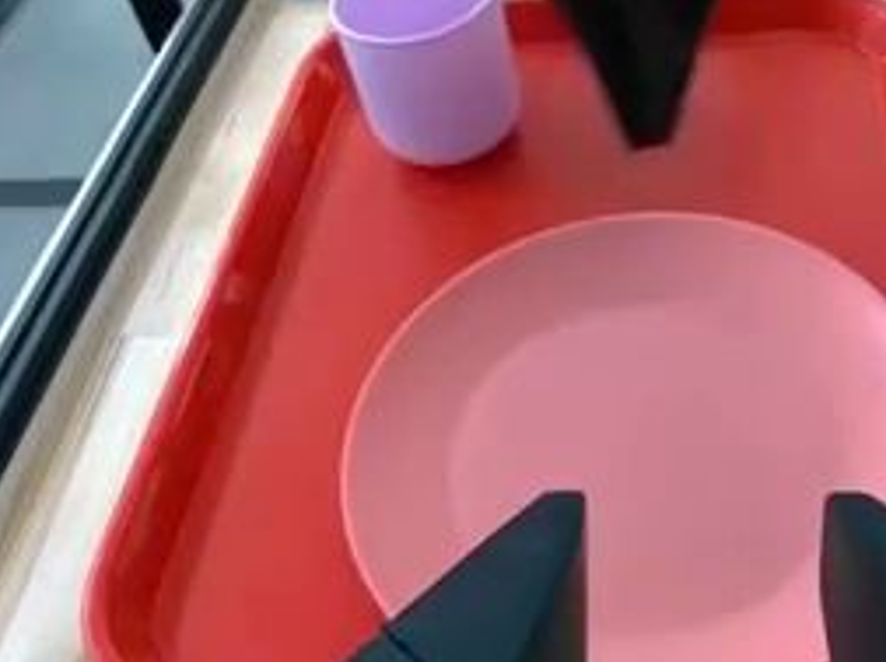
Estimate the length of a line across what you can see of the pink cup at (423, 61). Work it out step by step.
True span ≈ 8.3 cm
Edge pixels: (351, 73), (510, 47)
Span in pixels = √((510 - 351)² + (73 - 47)²) = 161 px
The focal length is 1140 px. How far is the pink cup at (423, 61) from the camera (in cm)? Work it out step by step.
Depth = focal length × true span / span in pixels = 1140 × 8.3 / 161 = 58.8 cm
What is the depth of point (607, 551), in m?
0.452
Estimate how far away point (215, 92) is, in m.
0.685
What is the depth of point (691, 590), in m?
0.437
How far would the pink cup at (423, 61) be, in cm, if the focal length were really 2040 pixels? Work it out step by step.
Depth = focal length × true span / span in pixels = 2040 × 8.3 / 161 = 105.2 cm
